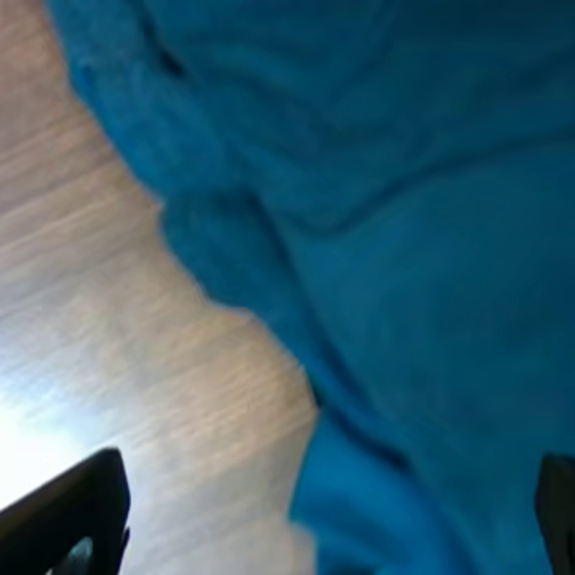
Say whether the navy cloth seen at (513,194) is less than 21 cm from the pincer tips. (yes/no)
Yes.
